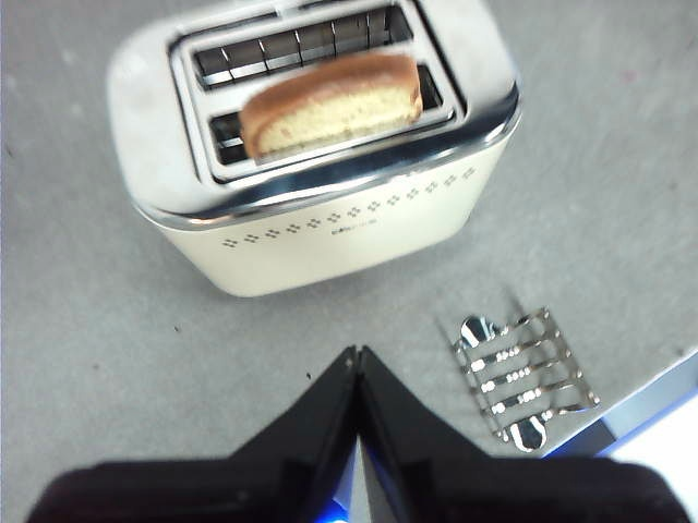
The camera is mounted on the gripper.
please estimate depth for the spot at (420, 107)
~11.3 inches
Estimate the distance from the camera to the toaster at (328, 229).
~12.7 inches
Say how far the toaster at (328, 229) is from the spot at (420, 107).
~3.7 inches
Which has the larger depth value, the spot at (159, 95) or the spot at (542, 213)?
the spot at (542, 213)
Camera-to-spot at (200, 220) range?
~10.9 inches
